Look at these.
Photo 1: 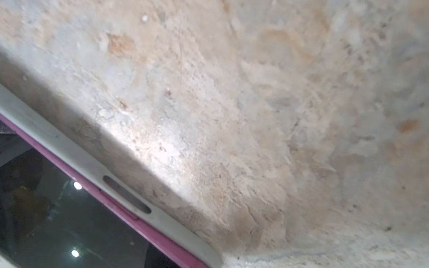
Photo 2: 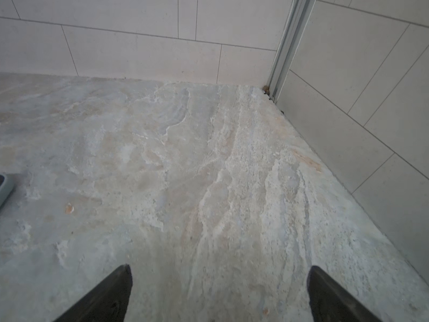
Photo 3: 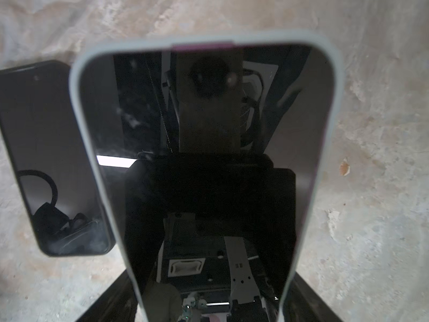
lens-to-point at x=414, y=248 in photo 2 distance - 23.2 cm.
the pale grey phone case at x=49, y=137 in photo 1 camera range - 8.7 cm.
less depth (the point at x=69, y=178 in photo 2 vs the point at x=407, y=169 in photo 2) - The point at x=69, y=178 in photo 2.
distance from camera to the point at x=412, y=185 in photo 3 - 14.1 cm.
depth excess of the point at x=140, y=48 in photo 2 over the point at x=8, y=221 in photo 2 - 23.6 cm.
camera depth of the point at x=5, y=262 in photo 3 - 16.9 cm.
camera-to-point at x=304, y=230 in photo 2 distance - 19.8 cm.
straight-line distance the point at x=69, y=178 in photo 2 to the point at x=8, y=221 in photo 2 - 5.8 cm.
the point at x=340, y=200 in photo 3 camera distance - 14.5 cm.
